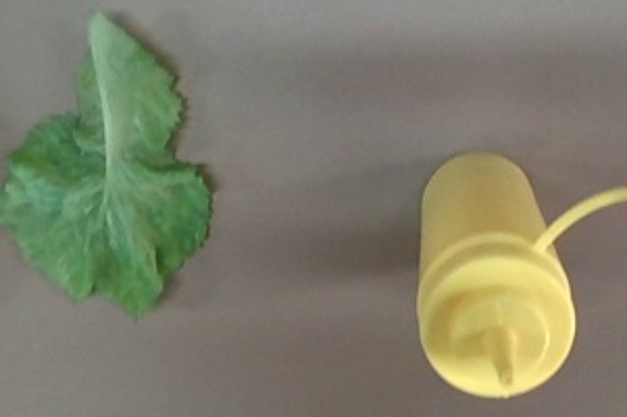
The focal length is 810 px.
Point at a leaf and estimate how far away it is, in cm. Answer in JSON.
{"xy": [101, 207], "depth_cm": 45.9}
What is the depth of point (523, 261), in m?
0.310
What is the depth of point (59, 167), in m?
0.460
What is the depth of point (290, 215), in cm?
47.7
